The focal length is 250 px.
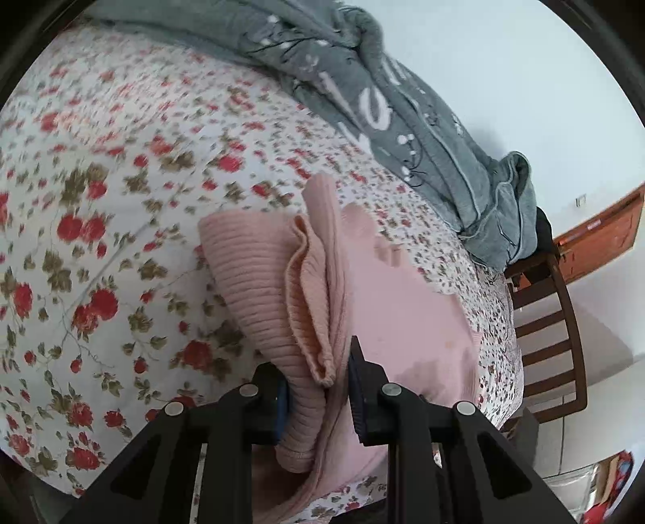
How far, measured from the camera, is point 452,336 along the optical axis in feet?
0.97

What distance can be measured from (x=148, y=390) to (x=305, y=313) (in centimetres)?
11.1

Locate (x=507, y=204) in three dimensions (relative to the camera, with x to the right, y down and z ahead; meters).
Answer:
(0.567, -0.227, 0.561)

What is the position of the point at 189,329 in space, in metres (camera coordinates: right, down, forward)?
(-0.082, 0.032, 0.140)

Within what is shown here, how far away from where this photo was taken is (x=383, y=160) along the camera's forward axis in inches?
18.68

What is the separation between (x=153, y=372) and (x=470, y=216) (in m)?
0.75

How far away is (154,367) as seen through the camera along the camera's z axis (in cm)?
11.9

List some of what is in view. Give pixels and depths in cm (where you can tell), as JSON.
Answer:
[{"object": "sweater", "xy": [290, 290], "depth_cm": 10.1}, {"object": "wooden chair", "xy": [570, 318]}, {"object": "floral bed sheet", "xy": [100, 202]}]

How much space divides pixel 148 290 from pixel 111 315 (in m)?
0.03

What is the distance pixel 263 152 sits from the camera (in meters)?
0.26

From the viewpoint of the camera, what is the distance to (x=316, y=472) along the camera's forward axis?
0.10m

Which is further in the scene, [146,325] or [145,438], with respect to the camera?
[146,325]

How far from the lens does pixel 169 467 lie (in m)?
0.04

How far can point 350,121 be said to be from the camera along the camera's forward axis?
1.362 ft

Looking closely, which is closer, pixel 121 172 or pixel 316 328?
pixel 316 328

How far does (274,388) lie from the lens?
0.08m

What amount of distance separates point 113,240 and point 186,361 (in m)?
0.10

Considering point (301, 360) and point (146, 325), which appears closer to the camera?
point (301, 360)
